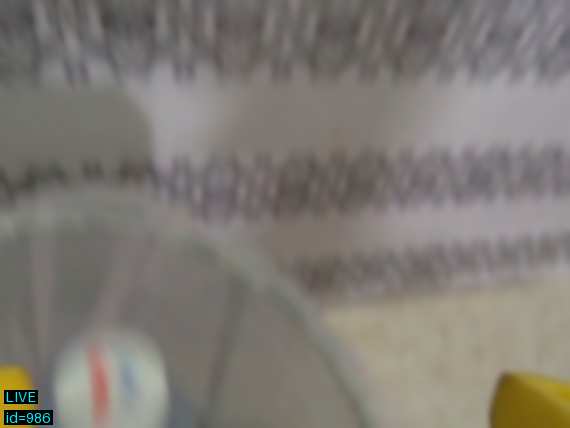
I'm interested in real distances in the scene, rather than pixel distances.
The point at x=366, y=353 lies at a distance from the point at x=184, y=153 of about 13 inches.
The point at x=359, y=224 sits 17 inches from the camera.
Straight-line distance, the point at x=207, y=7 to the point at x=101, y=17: 2 inches.
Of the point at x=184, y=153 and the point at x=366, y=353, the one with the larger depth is the point at x=366, y=353.
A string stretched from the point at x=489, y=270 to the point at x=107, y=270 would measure 19 inches.
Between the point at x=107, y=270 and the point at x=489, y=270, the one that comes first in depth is the point at x=107, y=270.
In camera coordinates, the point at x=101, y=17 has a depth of 9 inches.
